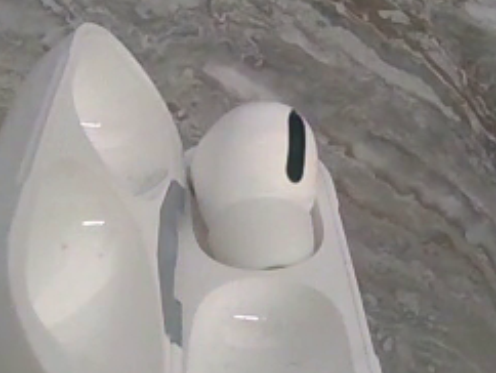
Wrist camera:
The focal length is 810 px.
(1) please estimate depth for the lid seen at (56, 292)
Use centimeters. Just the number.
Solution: 6.7
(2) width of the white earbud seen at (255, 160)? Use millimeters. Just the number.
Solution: 14
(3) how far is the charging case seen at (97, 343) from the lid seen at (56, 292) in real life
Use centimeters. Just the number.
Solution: 0.5
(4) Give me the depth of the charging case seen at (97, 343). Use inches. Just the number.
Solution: 2.7
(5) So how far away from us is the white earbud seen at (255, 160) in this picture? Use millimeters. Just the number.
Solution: 91
